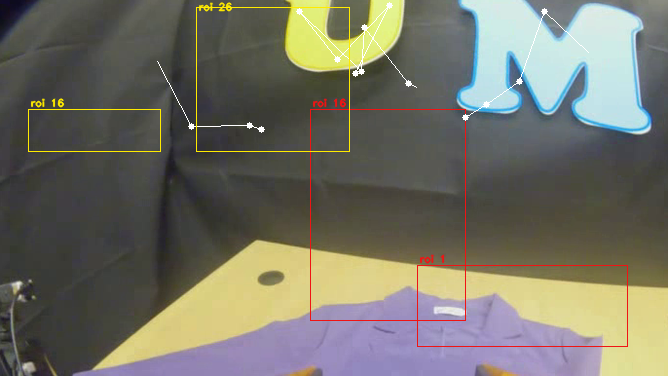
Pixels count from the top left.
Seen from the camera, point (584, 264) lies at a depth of 0.456m.
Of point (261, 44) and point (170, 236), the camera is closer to point (261, 44).
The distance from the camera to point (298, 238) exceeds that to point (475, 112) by 0.232m.
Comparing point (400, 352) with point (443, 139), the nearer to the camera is point (400, 352).
